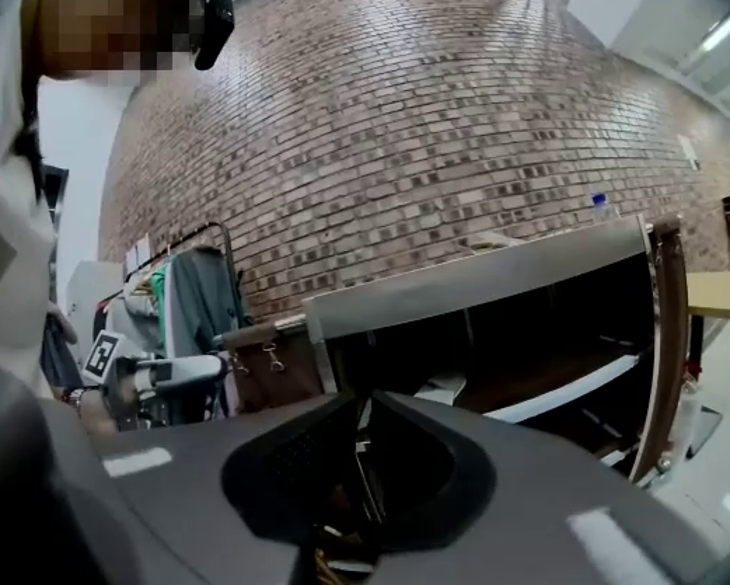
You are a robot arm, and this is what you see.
What's the distance to the spot at [194, 223] from the camera position, in centimetres?
Answer:
103.2
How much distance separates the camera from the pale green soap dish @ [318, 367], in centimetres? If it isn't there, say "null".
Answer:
null
Straight-line distance, the brick wall @ [394, 119] to the spot at [283, 306], in centimetres? If it isn't there, say "null".
Answer:
97.9
